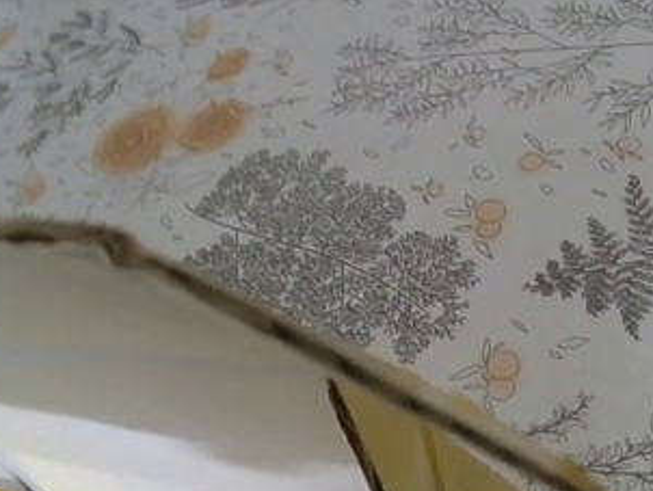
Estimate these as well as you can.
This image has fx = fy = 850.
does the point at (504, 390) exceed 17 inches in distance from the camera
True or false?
False

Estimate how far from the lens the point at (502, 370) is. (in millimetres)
253 millimetres

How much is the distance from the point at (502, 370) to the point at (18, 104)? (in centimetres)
30.7 centimetres

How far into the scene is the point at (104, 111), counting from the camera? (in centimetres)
41.5 centimetres

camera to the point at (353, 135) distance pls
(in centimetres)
33.9 centimetres

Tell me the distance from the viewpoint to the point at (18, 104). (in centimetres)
44.8 centimetres

